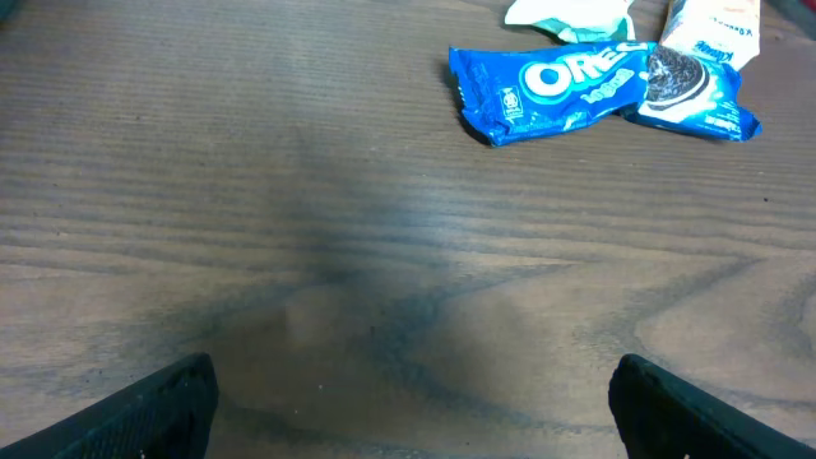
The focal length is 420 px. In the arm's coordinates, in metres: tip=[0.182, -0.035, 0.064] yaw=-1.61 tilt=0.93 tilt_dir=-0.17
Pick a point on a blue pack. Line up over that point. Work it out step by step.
Blue pack: at (539, 93)
Going straight down, the gripper lands at: (374, 402)
Error right in the picture ≈ 0.077 m
Error up in the picture ≈ 0.149 m
Picture right, in the arm's axes = (cos(yaw), sin(yaw)) = (cos(-1.61), sin(-1.61)) = (-0.039, -0.999)
Picture up, in the arm's axes = (-sin(yaw), cos(yaw)) = (0.999, -0.039)
Move = error right · picture right + error up · picture up = 0.077 · (-0.039, -0.999) + 0.149 · (0.999, -0.039) = (0.146, -0.083) m
New position = tip + move = (0.182, -0.035) + (0.146, -0.083) = (0.328, -0.118) m
Distance to move = √(0.146² + (-0.083)²) = 0.168 m
Lined up to begin with (within 0.02 m)? 0.168 ≥ 0.02, so no
